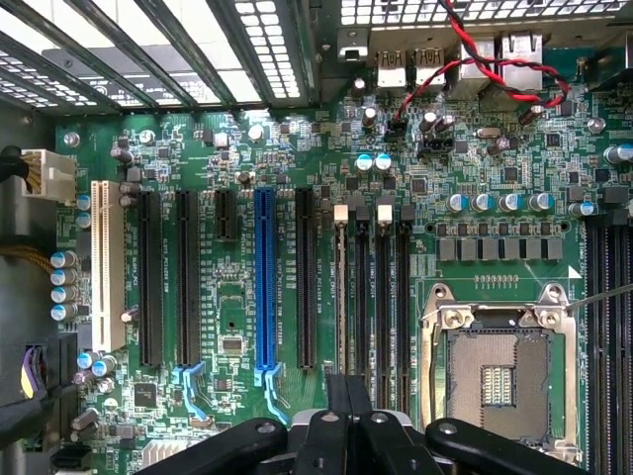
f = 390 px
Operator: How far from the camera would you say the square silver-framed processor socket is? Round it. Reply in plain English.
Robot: I'd say 19 cm.
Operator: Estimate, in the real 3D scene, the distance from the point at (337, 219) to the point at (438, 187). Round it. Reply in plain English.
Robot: Straight line: 6 cm.
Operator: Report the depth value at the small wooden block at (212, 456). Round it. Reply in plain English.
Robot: The camera can't see the small wooden block from here.
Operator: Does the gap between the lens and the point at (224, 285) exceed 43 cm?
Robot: no
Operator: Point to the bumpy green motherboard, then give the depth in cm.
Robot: (237, 158), 20 cm
